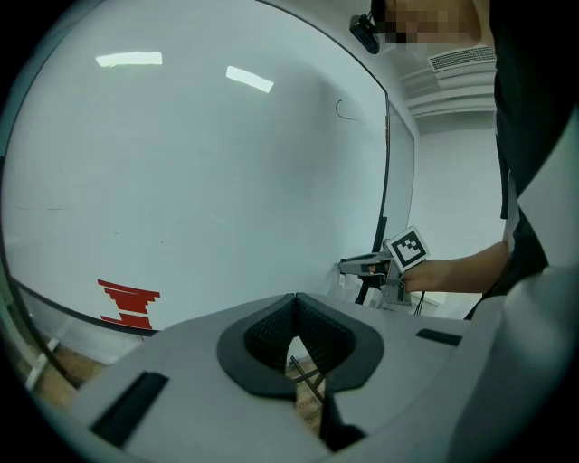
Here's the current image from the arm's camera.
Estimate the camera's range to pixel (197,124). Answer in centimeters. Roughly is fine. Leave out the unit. 15
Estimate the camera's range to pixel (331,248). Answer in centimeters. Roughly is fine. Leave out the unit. 33
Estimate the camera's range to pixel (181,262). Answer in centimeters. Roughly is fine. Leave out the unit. 18
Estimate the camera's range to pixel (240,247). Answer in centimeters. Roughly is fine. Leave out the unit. 23
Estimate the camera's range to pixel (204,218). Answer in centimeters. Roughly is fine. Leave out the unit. 19
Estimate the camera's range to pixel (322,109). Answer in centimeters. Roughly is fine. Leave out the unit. 25
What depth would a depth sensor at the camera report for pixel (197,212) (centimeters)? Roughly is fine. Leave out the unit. 18
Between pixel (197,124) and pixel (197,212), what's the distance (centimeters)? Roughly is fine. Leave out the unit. 14
